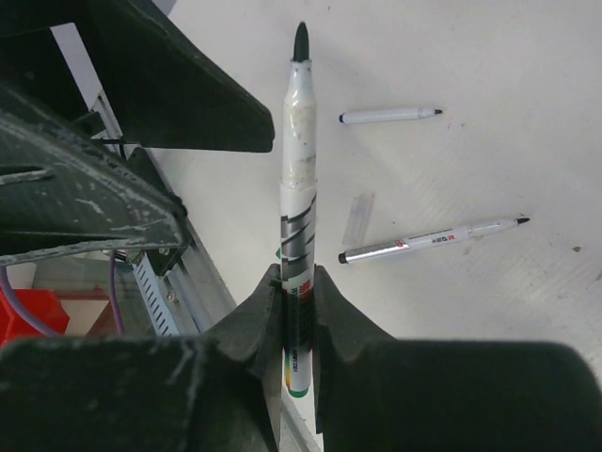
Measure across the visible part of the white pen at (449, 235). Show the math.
Physical span: about 13.4 cm
Edges: (338, 258), (528, 220)
Apparent span = sqrt((528 - 338)^2 + (258 - 220)^2) = 194 px
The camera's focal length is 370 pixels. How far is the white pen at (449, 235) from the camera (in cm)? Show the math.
Depth = focal length * physical span / apparent span = 370 * 13.4 / 194 = 25.6 cm
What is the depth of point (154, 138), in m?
0.161
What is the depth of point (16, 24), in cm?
12.8
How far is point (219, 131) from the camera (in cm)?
14.9
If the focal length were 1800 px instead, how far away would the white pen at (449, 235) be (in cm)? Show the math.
Depth = focal length * physical span / apparent span = 1800 * 13.4 / 194 = 124.3 cm
